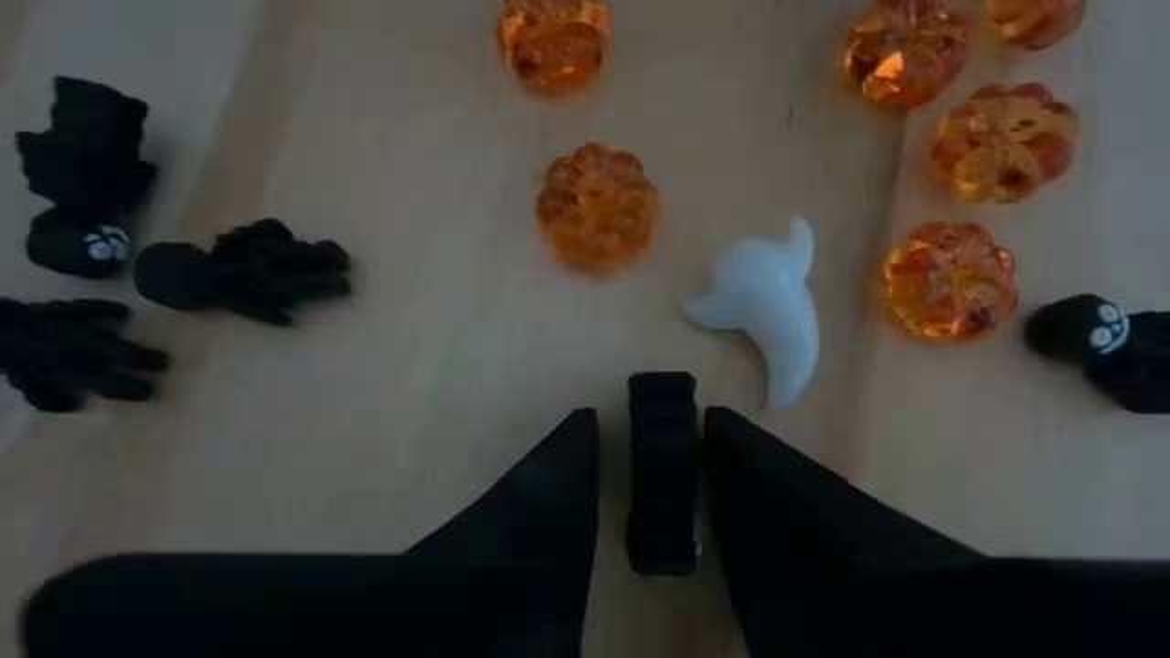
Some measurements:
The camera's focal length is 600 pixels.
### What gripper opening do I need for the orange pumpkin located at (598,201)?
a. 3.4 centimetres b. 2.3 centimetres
b.

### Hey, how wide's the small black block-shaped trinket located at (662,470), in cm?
1.1 centimetres

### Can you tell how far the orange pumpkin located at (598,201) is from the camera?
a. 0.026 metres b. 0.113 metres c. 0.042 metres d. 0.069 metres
b.

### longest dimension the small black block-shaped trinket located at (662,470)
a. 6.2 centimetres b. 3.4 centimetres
b.

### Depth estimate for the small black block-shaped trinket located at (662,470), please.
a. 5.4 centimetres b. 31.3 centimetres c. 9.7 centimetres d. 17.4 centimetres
c.

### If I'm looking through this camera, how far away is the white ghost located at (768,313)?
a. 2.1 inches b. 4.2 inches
b.

